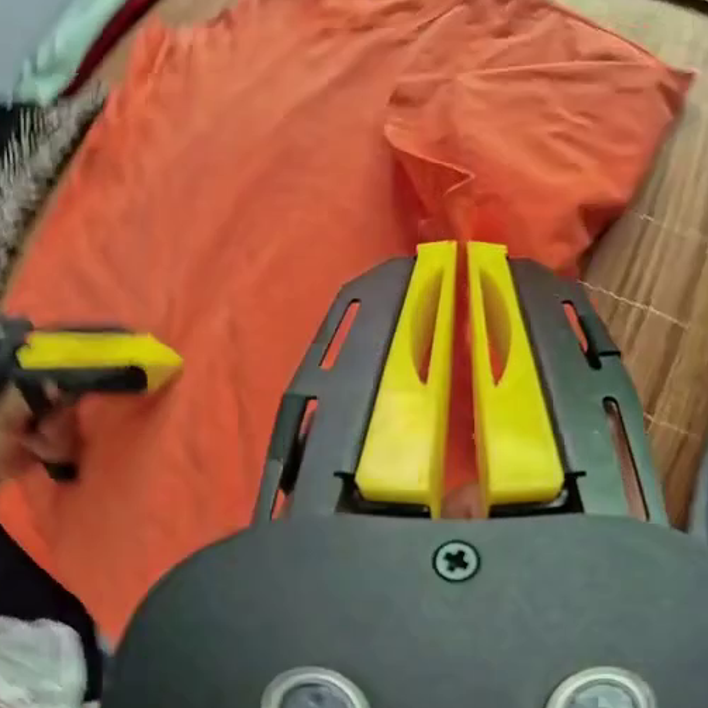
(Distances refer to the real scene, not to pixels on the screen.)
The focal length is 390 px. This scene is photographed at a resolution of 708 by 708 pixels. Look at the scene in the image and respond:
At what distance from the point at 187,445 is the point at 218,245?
5.43 inches

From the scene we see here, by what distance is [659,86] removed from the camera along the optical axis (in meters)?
0.156

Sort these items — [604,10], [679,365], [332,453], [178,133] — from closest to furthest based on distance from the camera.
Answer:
[332,453] → [679,365] → [604,10] → [178,133]

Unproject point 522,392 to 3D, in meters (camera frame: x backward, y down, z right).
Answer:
(-0.072, 0.008, 0.032)

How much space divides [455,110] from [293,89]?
0.159m

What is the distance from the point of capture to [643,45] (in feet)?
0.589

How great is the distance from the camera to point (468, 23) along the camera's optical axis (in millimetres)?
241

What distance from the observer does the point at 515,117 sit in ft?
0.641

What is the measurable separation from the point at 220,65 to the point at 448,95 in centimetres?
29.1

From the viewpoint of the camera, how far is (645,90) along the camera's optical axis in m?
0.158

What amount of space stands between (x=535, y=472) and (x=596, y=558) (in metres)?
0.019

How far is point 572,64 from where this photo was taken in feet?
0.601

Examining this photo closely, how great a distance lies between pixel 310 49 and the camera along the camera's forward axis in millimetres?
304

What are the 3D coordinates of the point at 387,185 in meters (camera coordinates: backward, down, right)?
(-0.238, -0.108, 0.019)

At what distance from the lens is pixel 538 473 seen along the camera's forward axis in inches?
2.42

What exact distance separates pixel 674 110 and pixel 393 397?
268 millimetres

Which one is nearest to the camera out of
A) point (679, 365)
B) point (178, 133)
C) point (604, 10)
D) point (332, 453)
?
point (332, 453)

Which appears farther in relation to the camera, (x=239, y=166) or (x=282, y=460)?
(x=239, y=166)

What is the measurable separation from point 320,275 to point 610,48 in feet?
0.867

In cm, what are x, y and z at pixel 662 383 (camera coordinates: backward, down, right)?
(-15.5, 2.2, 14.8)

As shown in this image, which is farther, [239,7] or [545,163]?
[239,7]

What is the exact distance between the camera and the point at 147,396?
278 millimetres

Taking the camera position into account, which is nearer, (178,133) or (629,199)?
(629,199)
